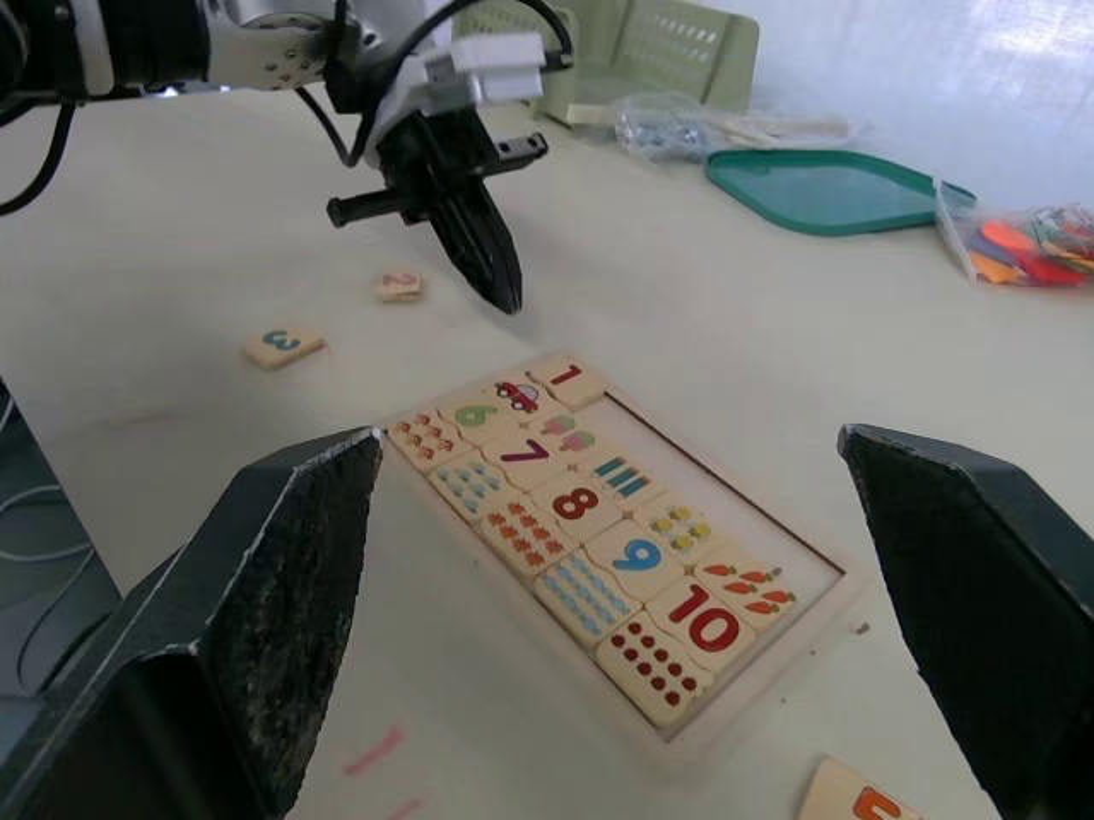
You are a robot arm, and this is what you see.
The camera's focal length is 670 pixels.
(1) Would the claim that the tile at (643, 658) is larger than the puzzle board at (643, 568) be incorrect for the real objects?
Solution: yes
(2) Suppose the length of the puzzle board at (643, 568) minus the length of the tile at (643, 658) came out above zero. Must something have gone wrong?
Solution: no
